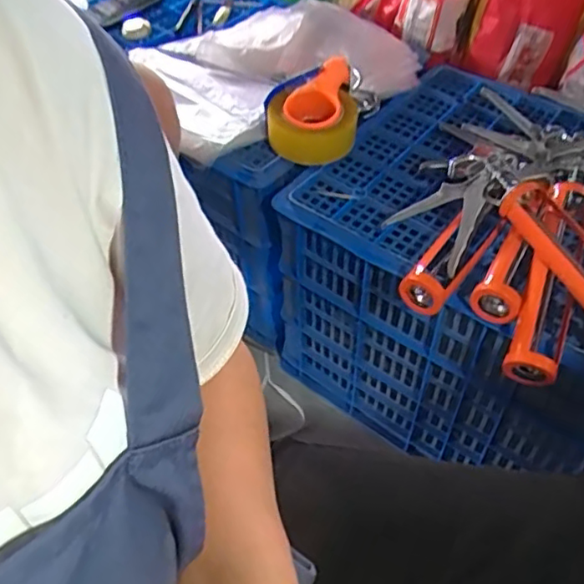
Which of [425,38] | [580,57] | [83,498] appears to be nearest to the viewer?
[83,498]

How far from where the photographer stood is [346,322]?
921 millimetres

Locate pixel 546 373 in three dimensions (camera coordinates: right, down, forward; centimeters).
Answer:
(25.7, 8.2, 62.5)

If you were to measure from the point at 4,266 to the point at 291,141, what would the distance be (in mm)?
733

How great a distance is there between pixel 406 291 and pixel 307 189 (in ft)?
0.784

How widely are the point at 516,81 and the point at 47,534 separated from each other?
1151 millimetres

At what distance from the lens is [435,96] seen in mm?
1047

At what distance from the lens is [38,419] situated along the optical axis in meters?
0.206

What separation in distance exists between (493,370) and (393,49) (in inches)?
24.66

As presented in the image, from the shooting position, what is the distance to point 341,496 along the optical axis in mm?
495

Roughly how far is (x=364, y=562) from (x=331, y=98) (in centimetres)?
66.0

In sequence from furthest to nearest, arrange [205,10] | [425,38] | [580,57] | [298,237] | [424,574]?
1. [205,10]
2. [425,38]
3. [580,57]
4. [298,237]
5. [424,574]

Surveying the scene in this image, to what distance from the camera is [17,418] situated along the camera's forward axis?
202mm

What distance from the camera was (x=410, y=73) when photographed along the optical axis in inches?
41.72

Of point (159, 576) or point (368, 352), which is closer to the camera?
point (159, 576)

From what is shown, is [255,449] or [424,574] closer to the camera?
[255,449]

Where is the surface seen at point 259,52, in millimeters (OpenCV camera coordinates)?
(-57, -417, 1080)

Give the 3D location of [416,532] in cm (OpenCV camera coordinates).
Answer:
(9.3, 18.0, 46.5)

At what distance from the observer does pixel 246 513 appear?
299mm

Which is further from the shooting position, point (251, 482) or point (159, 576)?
point (251, 482)

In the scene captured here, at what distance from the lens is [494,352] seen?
74.0cm

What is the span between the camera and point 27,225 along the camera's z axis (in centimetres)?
20.8

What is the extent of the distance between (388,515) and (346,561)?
5.1cm
